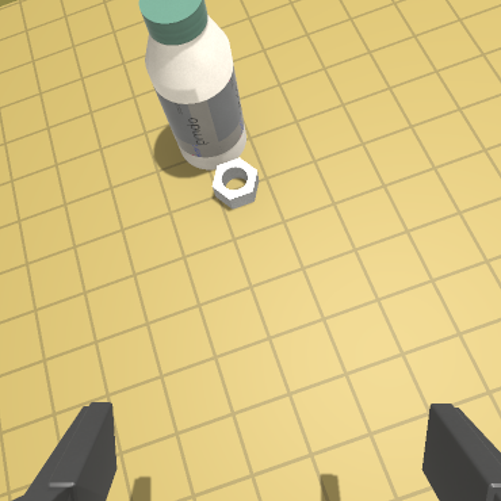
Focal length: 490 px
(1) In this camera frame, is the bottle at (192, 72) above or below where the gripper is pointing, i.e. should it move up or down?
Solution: Up
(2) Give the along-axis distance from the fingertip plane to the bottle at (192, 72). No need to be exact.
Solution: Roughly 149 millimeters
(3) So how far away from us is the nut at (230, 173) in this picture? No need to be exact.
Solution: Roughly 311 millimeters
